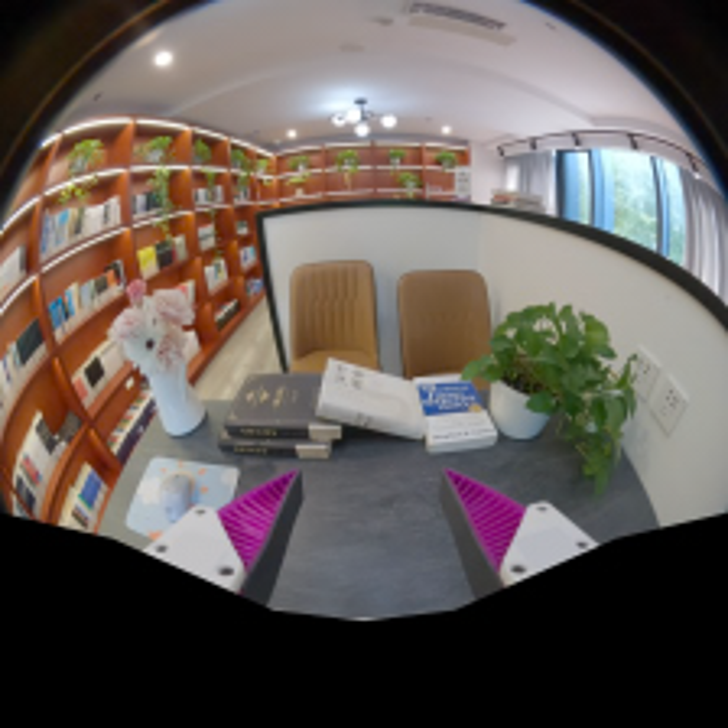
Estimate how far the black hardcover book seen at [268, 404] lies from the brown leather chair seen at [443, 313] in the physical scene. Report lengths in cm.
82
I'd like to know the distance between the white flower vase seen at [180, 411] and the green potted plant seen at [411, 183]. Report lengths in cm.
454
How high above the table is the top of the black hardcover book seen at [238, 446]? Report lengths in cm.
3
